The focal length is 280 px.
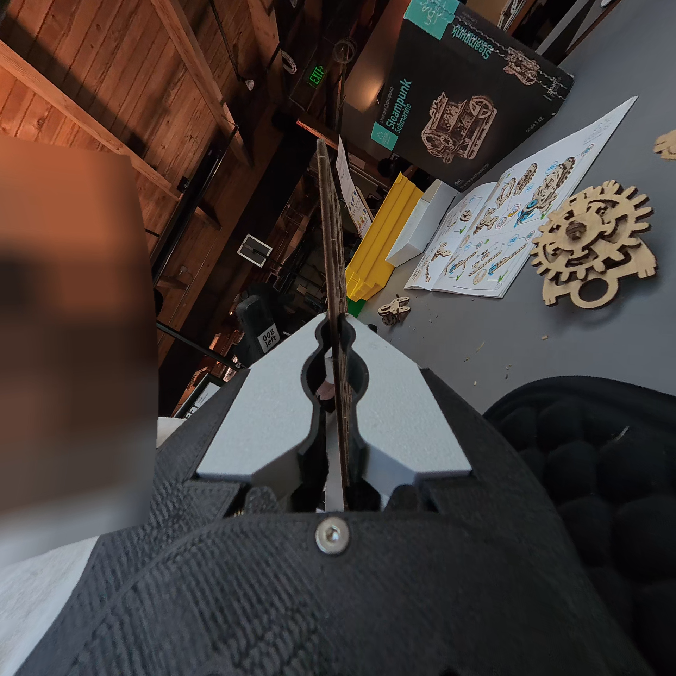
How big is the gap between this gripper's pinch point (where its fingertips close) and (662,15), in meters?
0.307

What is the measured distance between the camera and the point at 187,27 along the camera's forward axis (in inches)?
100.99

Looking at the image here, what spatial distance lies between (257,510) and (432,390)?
5.7 cm

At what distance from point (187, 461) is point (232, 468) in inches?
0.45

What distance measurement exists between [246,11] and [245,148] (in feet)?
4.794

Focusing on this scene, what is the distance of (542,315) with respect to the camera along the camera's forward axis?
0.153 m

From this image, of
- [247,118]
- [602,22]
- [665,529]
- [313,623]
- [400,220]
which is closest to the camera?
[313,623]

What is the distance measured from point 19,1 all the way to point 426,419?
3.418m

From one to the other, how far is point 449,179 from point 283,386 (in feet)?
1.575

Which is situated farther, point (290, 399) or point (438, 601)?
point (290, 399)

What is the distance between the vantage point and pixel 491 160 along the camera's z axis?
36.5cm

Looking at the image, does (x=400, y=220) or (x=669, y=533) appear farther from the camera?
(x=400, y=220)

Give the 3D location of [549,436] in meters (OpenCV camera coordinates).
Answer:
(0.071, 0.033, 0.095)

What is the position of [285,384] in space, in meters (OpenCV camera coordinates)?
(-0.016, 0.015, 0.089)

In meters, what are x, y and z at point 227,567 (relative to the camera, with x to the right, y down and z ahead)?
(-0.018, 0.037, 0.046)

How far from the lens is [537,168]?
0.242 metres

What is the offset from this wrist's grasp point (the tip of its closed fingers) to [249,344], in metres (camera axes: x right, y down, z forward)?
(-0.129, 0.023, 0.266)

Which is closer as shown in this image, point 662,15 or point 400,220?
point 662,15

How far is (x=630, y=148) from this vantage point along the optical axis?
0.513 feet

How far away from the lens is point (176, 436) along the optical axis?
0.239 feet

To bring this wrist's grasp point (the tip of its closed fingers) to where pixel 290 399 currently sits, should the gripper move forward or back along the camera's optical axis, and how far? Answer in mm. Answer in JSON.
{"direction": "back", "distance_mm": 70}

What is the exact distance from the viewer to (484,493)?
60 millimetres

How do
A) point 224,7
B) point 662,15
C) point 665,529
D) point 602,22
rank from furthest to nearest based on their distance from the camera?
point 224,7 > point 602,22 > point 662,15 > point 665,529

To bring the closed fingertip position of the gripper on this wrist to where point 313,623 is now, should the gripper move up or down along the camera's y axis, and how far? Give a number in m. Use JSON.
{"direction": "down", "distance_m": 0.054}

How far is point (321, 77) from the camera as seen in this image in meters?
4.908

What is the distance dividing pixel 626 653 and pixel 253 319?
0.392 metres

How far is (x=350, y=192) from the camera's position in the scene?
56.26 inches
